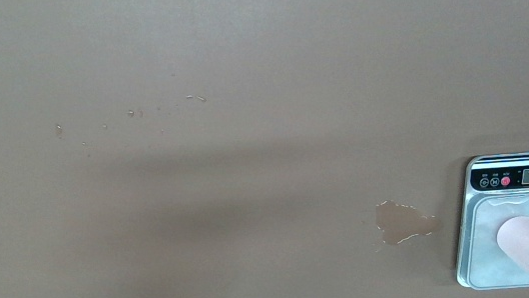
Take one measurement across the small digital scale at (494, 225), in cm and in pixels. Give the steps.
Real span ≈ 19.6 cm
Edges: (493, 156), (493, 288)
Span in the image = 288 - 156 = 132 px
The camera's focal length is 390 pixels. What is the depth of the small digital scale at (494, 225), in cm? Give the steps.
Depth = focal length * real span / span in the image = 390 * 19.6 / 132 = 57.9 cm
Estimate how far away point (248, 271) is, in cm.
58.7
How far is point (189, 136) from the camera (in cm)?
53.1
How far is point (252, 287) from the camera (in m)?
0.594
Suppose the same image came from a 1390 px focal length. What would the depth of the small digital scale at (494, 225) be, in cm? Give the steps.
Depth = focal length * real span / span in the image = 1390 * 19.6 / 132 = 206.4 cm
